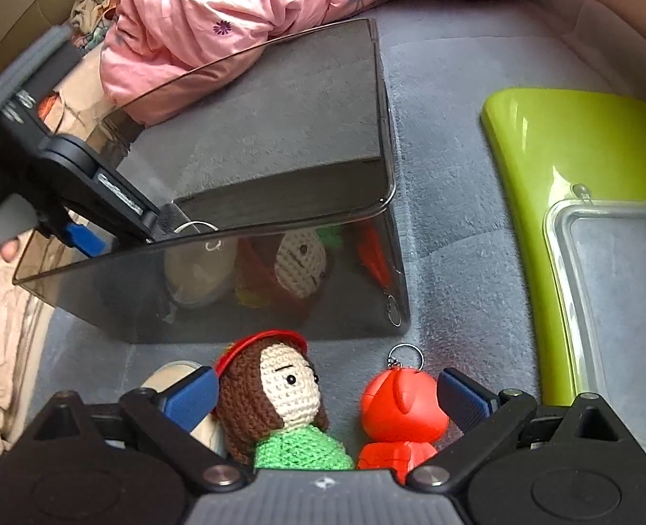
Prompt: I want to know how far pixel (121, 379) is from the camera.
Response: Approx. 29.8 cm.

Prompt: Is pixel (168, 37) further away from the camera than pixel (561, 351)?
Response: Yes.

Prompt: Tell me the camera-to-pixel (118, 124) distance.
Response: Approx. 31.8 cm.

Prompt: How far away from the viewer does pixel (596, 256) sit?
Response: Approx. 18.1 cm.

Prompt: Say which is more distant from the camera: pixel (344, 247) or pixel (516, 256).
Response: Pixel (516, 256).

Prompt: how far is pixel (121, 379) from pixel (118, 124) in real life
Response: Approx. 26.5 cm.

